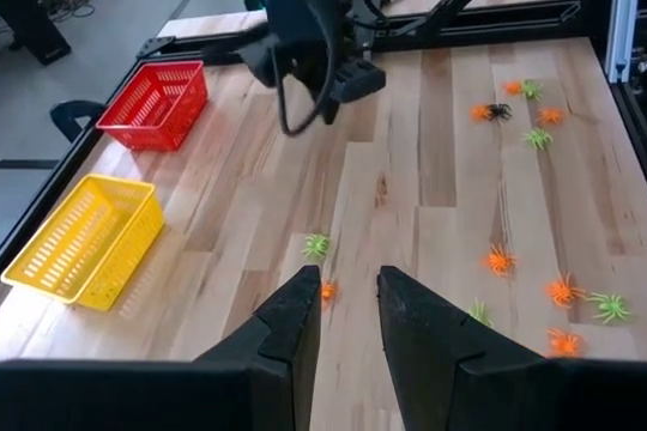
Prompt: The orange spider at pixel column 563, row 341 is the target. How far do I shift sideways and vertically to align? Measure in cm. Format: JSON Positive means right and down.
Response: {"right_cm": 19.2, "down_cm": 14.8}

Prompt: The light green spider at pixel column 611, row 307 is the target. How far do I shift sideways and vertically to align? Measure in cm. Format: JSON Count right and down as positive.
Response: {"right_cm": 23.9, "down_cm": 12.7}

